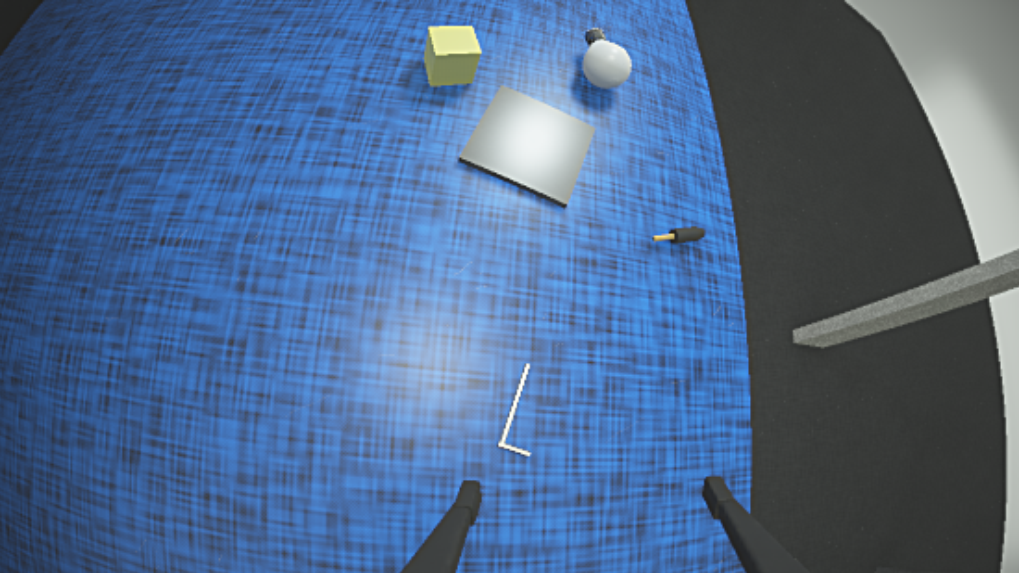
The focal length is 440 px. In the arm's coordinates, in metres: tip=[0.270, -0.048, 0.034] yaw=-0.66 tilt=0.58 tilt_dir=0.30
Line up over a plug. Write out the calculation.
Plug: pixel (682, 234)
Where the gripper would land: (524, 474)
Gap right in the image ~ 0.110 m
Gap up in the image ~ 0.156 m
Image right, in the arm's axes = (cos(yaw), sin(yaw)) = (cos(-0.66), sin(-0.66)) = (0.790, -0.613)
Image up, in the arm's axes = (-sin(yaw), cos(yaw)) = (0.613, 0.790)
Move = gap right * image right + gap up * image up = 0.110 * (0.790, -0.613) + 0.156 * (0.613, 0.790) = (0.183, 0.056) m
Goal = tip + move = (0.270, -0.048) + (0.183, 0.056) = (0.453, 0.008) m
Distance to move = sqrt(0.183**2 + 0.056**2) = 0.191 m
Lined up before the move (within 0.02 m)? 0.191 >= 0.02, so no
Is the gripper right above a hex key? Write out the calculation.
Hex key: pixel (510, 416)
Where the gripper would land: (524, 474)
Gap right in the image ~ -0.009 m
Gap up in the image ~ 0.031 m
Image right, in the arm's axes = (cos(yaw), sin(yaw)) = (cos(-0.66), sin(-0.66)) = (0.790, -0.613)
Image up, in the arm's axes = (-sin(yaw), cos(yaw)) = (0.613, 0.790)
Move = gap right * image right + gap up * image up = -0.009 * (0.790, -0.613) + 0.031 * (0.613, 0.790) = (0.012, 0.030) m
Goal = tip + move = (0.270, -0.048) + (0.012, 0.030) = (0.282, -0.018) m
Distance to move = sqrt(0.012**2 + 0.030**2) = 0.032 m
Lined up (within 0.02 m)? 0.032 >= 0.02, so no
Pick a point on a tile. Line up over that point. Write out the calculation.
Tile: pixel (528, 145)
Where the gripper would land: (524, 474)
Gap right in the image ~ -0.002 m
Gap up in the image ~ 0.208 m
Image right, in the arm's axes = (cos(yaw), sin(yaw)) = (cos(-0.66), sin(-0.66)) = (0.790, -0.613)
Image up, in the arm's axes = (-sin(yaw), cos(yaw)) = (0.613, 0.790)
Move = gap right * image right + gap up * image up = -0.002 * (0.790, -0.613) + 0.208 * (0.613, 0.790) = (0.126, 0.166) m
Goal = tip + move = (0.270, -0.048) + (0.126, 0.166) = (0.396, 0.118) m
Distance to move = sqrt(0.126**2 + 0.166**2) = 0.208 m
Lined up before the move (within 0.02 m)? 0.208 >= 0.02, so no
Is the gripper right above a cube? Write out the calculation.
Cube: pixel (451, 54)
Where the gripper would land: (524, 474)
Gap right in the image ~ -0.064 m
Gap up in the image ~ 0.255 m
Image right, in the arm's axes = (cos(yaw), sin(yaw)) = (cos(-0.66), sin(-0.66)) = (0.790, -0.613)
Image up, in the arm's axes = (-sin(yaw), cos(yaw)) = (0.613, 0.790)
Move = gap right * image right + gap up * image up = -0.064 * (0.790, -0.613) + 0.255 * (0.613, 0.790) = (0.106, 0.241) m
Goal = tip + move = (0.270, -0.048) + (0.106, 0.241) = (0.376, 0.193) m
Distance to move = sqrt(0.106**2 + 0.241**2) = 0.263 m
Lined up (within 0.02 m)? 0.263 >= 0.02, so no
